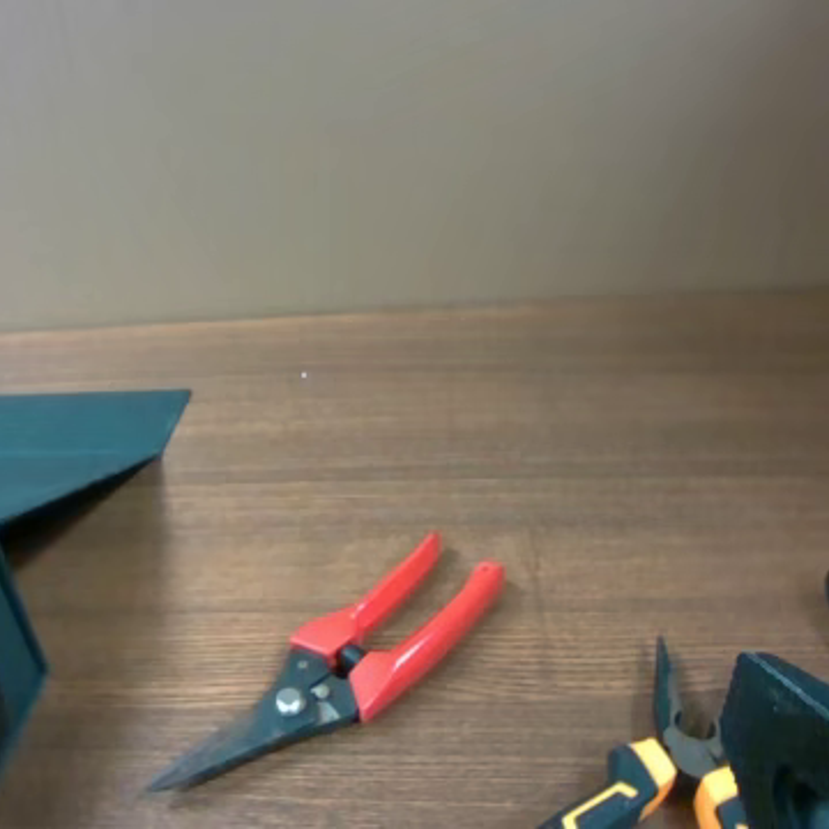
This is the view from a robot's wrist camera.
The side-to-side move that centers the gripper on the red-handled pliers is 1 cm to the left.
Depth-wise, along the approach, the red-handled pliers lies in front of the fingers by 15 cm.
